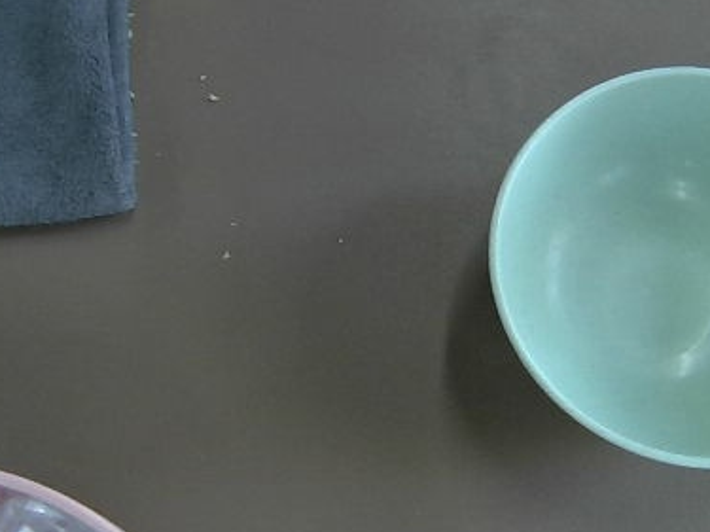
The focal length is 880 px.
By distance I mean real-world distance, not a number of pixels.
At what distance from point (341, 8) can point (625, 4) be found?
0.12 m

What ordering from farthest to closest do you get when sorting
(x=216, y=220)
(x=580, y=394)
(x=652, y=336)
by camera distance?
(x=216, y=220) > (x=652, y=336) > (x=580, y=394)

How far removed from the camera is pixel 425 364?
340mm

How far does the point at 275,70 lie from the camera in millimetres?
368

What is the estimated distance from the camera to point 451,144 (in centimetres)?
35.9

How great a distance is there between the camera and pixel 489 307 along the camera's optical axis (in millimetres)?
345

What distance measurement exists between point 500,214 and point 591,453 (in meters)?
0.10

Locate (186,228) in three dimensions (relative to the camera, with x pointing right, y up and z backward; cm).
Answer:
(-6.9, 1.5, -35.5)

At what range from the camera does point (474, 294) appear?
34.6 cm

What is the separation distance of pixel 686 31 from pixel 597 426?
184mm

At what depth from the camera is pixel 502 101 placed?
0.36 meters

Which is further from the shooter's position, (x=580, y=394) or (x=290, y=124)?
(x=290, y=124)

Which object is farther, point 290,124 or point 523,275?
point 290,124

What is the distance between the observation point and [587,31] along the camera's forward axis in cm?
36.8

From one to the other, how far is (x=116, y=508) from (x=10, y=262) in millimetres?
109

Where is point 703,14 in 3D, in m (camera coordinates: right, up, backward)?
(0.145, 0.105, -0.368)

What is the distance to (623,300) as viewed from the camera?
0.34 meters

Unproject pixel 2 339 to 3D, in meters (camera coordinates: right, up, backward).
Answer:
(-0.141, -0.030, -0.347)

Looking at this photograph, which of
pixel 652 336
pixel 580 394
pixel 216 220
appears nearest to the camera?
pixel 580 394

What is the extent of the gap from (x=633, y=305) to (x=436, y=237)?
0.261 feet

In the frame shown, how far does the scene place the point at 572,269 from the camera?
33.5 centimetres

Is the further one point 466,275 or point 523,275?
point 466,275

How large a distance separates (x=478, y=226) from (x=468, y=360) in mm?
54
